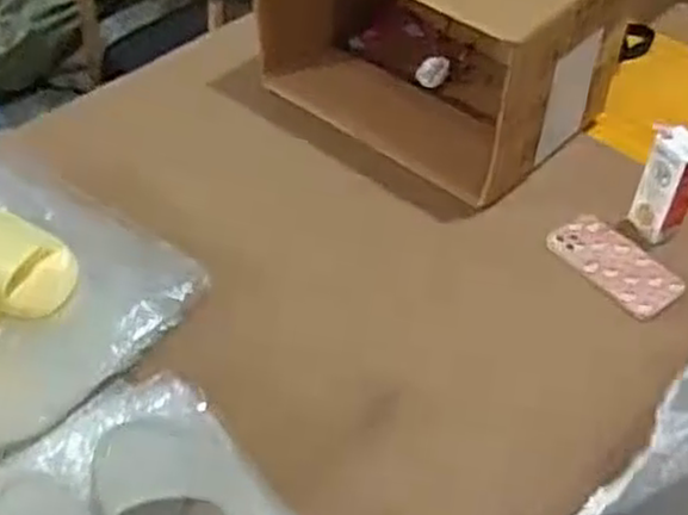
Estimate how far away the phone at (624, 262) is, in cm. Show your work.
Edges: (564, 224), (668, 307)
True size across the view ≈ 15.6 cm
Size in pixels = √((668 - 564)² + (307 - 224)²) = 133 px
Focal length ≈ 850 px
Depth = focal length · true size / size in pixels = 850 · 15.6 / 133 = 99.7 cm
